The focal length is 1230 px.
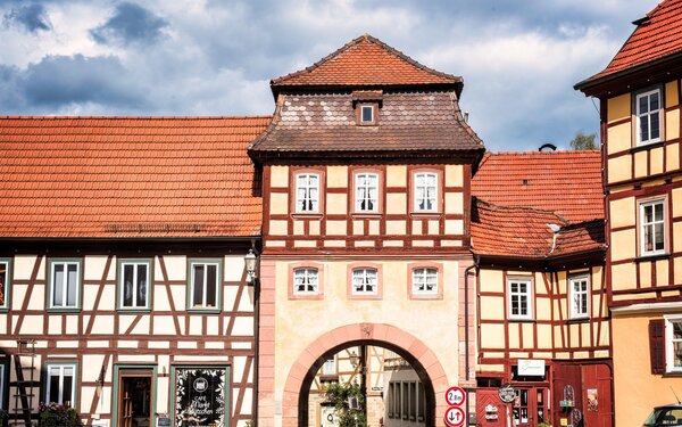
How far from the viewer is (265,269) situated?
36594 mm

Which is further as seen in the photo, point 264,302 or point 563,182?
point 563,182

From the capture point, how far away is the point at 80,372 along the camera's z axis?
36781 mm

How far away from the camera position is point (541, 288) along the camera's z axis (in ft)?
125

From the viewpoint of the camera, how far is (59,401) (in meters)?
36.7

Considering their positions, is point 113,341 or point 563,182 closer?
point 113,341

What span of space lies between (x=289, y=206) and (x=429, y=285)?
479cm

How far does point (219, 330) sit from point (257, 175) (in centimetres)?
525

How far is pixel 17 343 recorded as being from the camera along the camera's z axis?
36938 mm

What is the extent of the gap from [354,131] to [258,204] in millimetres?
3721

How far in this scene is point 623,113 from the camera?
34938 millimetres

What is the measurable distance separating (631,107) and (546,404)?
9.31 m

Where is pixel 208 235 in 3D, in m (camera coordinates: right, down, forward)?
(-3.97, 0.65, 37.00)

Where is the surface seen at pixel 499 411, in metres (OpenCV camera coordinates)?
(4.67, 5.83, 36.34)

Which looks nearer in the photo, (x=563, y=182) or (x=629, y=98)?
(x=629, y=98)

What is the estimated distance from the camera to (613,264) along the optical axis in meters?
35.1

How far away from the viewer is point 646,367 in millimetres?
33406

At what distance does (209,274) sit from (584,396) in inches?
460

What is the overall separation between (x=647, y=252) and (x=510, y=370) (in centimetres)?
594

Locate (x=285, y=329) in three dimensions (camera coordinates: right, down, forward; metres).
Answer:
(-1.62, 3.41, 36.25)

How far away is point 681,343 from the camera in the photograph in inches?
1278
